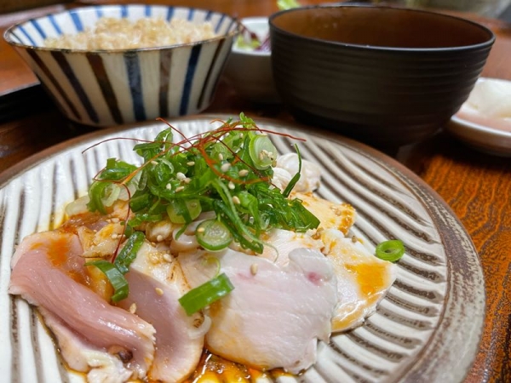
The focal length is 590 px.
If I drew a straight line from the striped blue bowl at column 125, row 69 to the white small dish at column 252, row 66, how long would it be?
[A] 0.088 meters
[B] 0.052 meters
A

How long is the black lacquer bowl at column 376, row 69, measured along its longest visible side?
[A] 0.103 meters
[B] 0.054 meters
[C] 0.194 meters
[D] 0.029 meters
A

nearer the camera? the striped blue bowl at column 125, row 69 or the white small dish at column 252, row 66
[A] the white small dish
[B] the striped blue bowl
B

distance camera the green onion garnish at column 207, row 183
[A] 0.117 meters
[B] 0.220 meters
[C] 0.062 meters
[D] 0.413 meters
B

